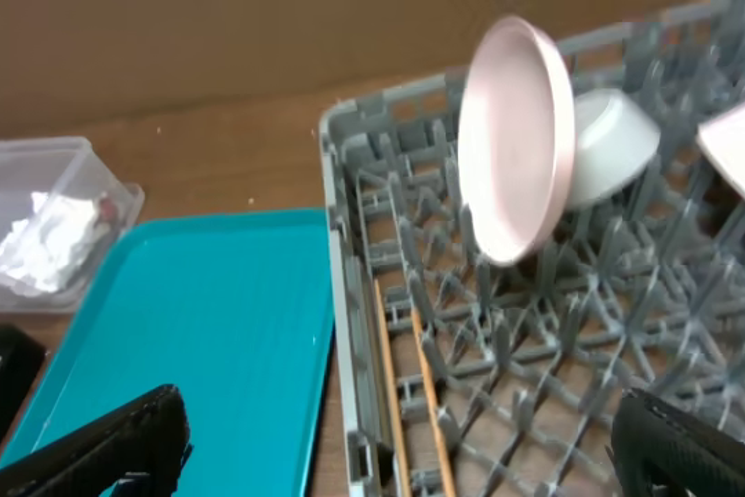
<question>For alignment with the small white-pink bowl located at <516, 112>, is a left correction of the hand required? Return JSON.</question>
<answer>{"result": false}</answer>
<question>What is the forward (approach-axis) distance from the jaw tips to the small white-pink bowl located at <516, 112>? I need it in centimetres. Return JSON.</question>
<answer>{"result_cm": 30.7}</answer>
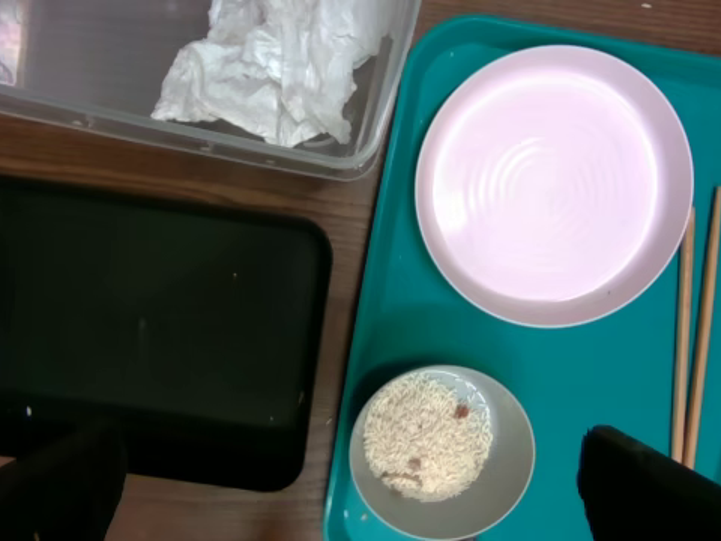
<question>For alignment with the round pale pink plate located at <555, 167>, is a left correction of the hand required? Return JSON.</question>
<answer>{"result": false}</answer>
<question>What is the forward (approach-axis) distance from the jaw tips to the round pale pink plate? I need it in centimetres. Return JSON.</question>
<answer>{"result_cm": 26.3}</answer>
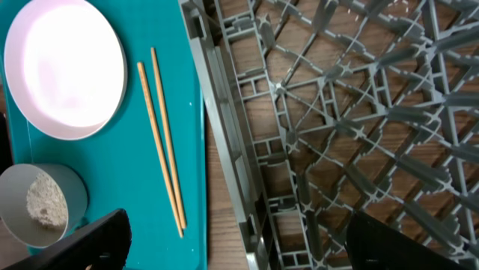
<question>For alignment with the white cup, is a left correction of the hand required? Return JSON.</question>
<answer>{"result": true}</answer>
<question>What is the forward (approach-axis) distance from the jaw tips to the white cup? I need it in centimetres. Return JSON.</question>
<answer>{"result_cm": 17.9}</answer>
